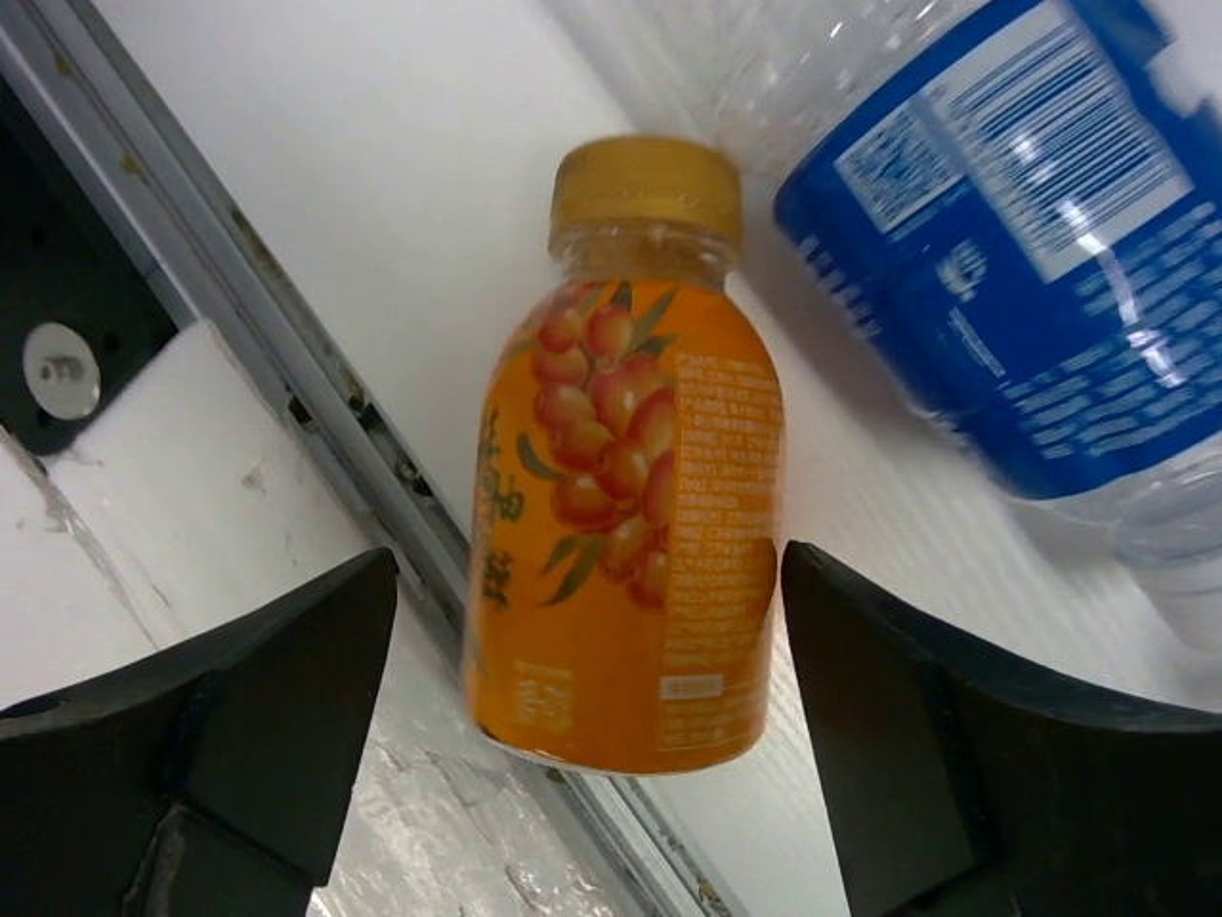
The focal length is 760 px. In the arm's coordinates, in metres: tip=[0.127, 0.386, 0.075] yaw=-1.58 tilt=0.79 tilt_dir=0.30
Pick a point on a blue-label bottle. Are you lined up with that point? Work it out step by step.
Blue-label bottle: at (1032, 230)
Where the gripper would land, going straight down: (588, 561)
Offset right in the picture ≈ 0.072 m
Offset up in the picture ≈ 0.057 m
Picture right, in the arm's axes = (cos(yaw), sin(yaw)) = (cos(-1.58), sin(-1.58)) = (-0.009, -1.000)
Picture up, in the arm's axes = (-sin(yaw), cos(yaw)) = (1.000, -0.009)
Move = offset right × picture right + offset up × picture up = 0.072 × (-0.009, -1.000) + 0.057 × (1.000, -0.009) = (0.056, -0.073) m
New position = tip + move = (0.127, 0.386) + (0.056, -0.073) = (0.183, 0.313) m
Length of the move = √(0.056² + (-0.073)²) = 0.092 m
Lined up (within 0.02 m)? 0.092 ≥ 0.02, so no
